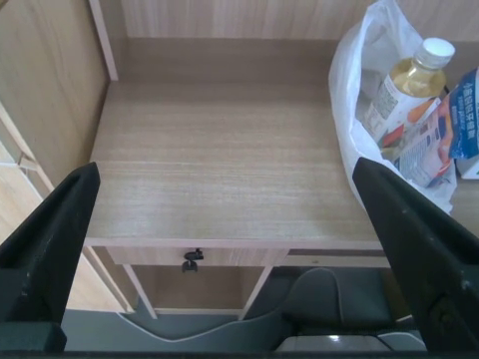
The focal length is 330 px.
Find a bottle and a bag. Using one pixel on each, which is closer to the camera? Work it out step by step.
Bottle: pixel (412, 85), depth ≈ 42.5 cm
Bag: pixel (381, 41), depth ≈ 53.5 cm
Compare the depths: 42.5 < 53.5
Closer to the camera: bottle
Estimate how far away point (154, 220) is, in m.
0.456
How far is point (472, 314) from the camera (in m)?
0.073
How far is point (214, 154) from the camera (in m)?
0.525
